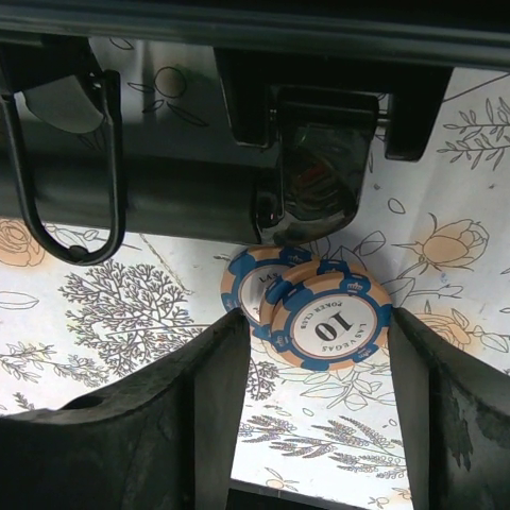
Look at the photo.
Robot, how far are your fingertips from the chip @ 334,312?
approximately 1.7 cm
